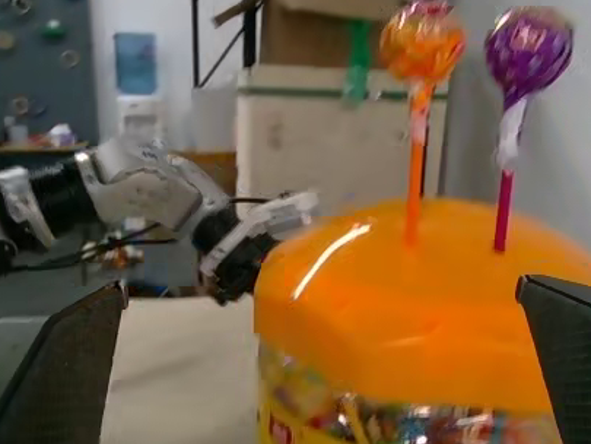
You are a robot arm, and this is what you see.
**Out of the spot at (499, 53) and the spot at (231, 224), which is closer in?**
spot at (499, 53)

**Depth to the spot at (555, 295), please. (Unit: centimeters) Just the number.**
9.2

**Q: distance between the spot at (145, 203) and the spot at (518, 22)? (Unit: centimeters) Just the number.**
32.3

**For this image, determine the depth of the spot at (276, 254). (Unit: centimeters) Just the number.**
24.1

**Tell me: the spot at (43, 357) or the spot at (145, 203), which is nearer the camera?**
spot at (43, 357)

**Where along the depth axis is the spot at (518, 22), counting from the camera? (Unit: centimeters) Just the number.**
18.6

**Distance from the spot at (43, 357) to the spot at (499, 53)? (Unit: centimeters) Just the number.**
17.0

